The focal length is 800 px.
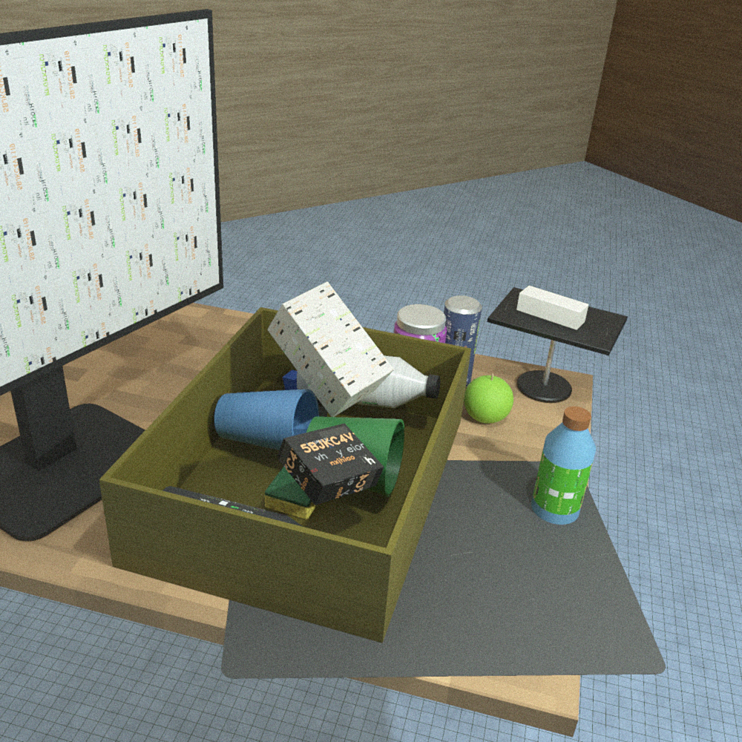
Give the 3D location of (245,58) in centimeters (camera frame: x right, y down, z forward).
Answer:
(-49.6, -123.3, 315.4)

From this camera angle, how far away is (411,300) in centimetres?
291.4

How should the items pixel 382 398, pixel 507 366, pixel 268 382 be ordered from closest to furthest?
pixel 382 398
pixel 268 382
pixel 507 366

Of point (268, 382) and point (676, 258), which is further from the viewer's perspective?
point (676, 258)

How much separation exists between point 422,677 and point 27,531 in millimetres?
455

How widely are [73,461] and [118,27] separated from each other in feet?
1.65

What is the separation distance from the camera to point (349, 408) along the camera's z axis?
1126 millimetres

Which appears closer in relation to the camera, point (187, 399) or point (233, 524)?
point (233, 524)

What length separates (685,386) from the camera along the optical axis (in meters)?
2.52

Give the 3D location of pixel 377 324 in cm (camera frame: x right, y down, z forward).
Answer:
(2.2, -15.9, 274.5)

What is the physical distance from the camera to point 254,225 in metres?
3.44

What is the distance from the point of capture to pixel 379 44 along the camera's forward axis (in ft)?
11.34

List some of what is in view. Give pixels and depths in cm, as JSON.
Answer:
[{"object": "box", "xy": [329, 463], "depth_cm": 83.5}]

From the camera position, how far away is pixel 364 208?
368.1cm

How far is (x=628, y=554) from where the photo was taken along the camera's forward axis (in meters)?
1.87

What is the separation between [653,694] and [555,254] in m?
2.15

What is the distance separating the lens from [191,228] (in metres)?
1.02

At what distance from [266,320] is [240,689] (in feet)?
2.54
